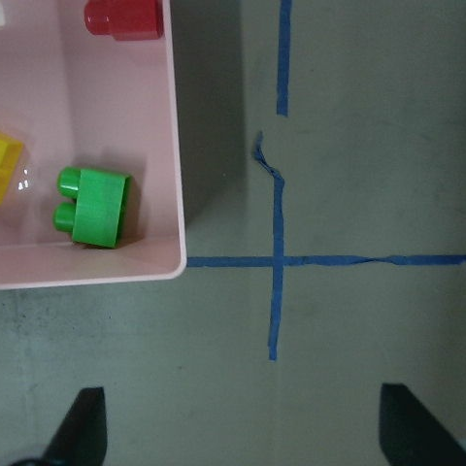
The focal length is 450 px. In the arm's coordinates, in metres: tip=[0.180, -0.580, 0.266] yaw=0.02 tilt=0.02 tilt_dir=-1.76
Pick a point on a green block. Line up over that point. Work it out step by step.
Green block: pixel (93, 220)
Where the gripper would land: (221, 256)
Gap right in the image ≈ -0.110 m
Gap up in the image ≈ 0.040 m
Image right, in the arm's axes = (cos(yaw), sin(yaw)) = (cos(0.02), sin(0.02)) = (1.000, 0.020)
Image up, in the arm's axes = (-sin(yaw), cos(yaw)) = (-0.020, 1.000)
Move = gap right × image right + gap up × image up = -0.110 × (1.000, 0.020) + 0.040 × (-0.020, 1.000) = (-0.111, 0.038) m
Goal = tip + move = (0.180, -0.580) + (-0.111, 0.038) = (0.069, -0.542) m
Length of the move = √((-0.111)² + 0.038²) = 0.117 m
Already lined up (within 0.02 m)? 0.117 ≥ 0.02, so no
